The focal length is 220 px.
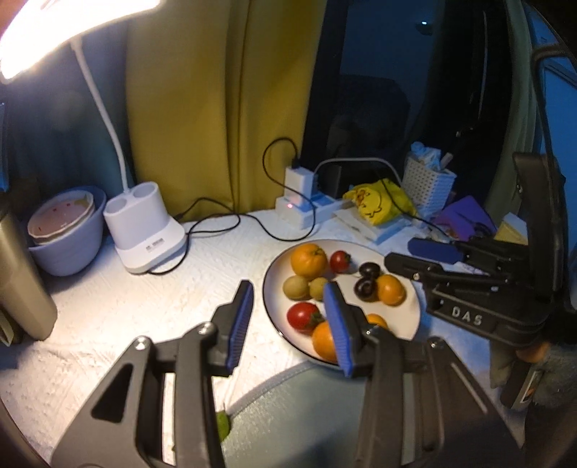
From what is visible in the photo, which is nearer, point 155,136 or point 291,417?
point 291,417

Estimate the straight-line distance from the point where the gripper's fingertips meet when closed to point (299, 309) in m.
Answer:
0.071

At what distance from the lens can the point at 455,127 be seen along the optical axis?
25.76 inches

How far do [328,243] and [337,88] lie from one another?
0.304m

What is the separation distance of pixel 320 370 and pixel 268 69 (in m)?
0.351

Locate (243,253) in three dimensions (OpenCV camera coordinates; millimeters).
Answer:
(-59, 28, 295)

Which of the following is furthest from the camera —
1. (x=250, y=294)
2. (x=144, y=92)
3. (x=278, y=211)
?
(x=278, y=211)

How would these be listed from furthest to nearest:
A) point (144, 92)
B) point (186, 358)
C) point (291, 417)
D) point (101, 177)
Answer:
point (101, 177) → point (144, 92) → point (291, 417) → point (186, 358)

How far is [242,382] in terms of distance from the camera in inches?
6.13

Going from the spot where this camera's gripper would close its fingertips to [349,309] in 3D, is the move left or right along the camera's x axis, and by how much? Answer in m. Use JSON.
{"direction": "right", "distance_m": 0.028}

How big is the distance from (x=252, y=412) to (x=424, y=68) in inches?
35.51

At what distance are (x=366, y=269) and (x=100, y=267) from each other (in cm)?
35.2

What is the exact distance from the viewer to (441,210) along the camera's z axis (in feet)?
1.328

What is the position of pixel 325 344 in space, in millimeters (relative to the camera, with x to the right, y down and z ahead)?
(30, 88, 157)

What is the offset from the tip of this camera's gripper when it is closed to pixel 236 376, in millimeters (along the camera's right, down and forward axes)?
(-44, 91, 29)

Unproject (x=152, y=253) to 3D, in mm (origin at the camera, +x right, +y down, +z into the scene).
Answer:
(-172, 27, 244)

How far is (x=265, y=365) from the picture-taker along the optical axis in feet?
0.565

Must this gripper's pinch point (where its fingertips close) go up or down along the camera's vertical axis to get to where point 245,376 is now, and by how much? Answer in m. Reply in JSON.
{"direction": "down", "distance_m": 0.090}

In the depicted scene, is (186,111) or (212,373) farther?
(186,111)

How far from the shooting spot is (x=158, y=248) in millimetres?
253

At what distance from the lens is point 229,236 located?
32.0 centimetres

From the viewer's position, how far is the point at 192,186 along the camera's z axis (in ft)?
1.024

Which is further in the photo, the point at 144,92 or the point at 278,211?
the point at 278,211

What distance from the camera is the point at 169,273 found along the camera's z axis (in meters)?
0.245

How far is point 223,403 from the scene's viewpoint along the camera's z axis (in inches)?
5.35

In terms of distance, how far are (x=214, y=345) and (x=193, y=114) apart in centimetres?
26.5

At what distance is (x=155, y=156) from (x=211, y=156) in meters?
0.083
